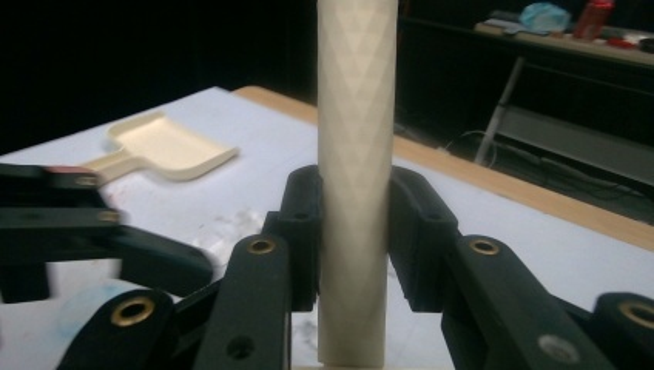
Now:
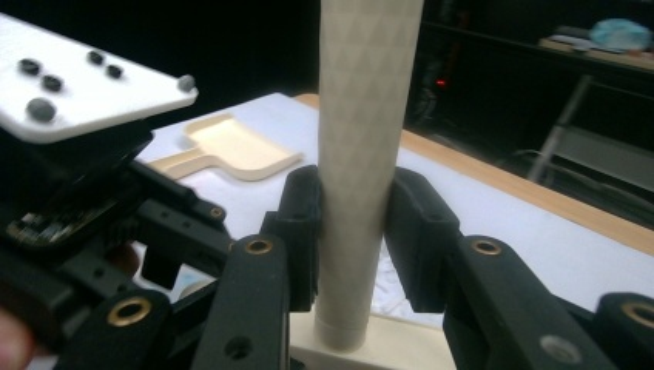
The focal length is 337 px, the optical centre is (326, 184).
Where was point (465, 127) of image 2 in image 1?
[415, 112]
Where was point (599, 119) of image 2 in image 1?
[534, 98]
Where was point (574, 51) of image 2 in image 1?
[505, 34]
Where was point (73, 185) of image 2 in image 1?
out of view
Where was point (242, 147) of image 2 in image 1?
[174, 146]
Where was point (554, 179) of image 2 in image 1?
[498, 156]
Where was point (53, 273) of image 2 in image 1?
out of view
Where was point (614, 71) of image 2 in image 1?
[541, 52]
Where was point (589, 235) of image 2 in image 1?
[517, 206]
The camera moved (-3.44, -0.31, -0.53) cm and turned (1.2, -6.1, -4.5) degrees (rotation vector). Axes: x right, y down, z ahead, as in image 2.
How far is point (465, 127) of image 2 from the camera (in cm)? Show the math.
Same point in image 1: (415, 112)
Lens distortion: small
Without the rotation = (415, 112) rotated by (-1.2, 6.1, 4.5) degrees = (460, 126)
Shift in x = 460 - 465 = -5 px, too small to triangulate
Estimated depth ~ 189.5 cm
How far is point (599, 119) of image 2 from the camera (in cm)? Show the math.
Same point in image 1: (534, 98)
Lens distortion: small
Without the rotation = (534, 98) rotated by (-1.2, 6.1, 4.5) degrees = (593, 118)
Shift in x = 593 - 599 = -6 px, too small to triangulate
Estimated depth ~ 140.3 cm
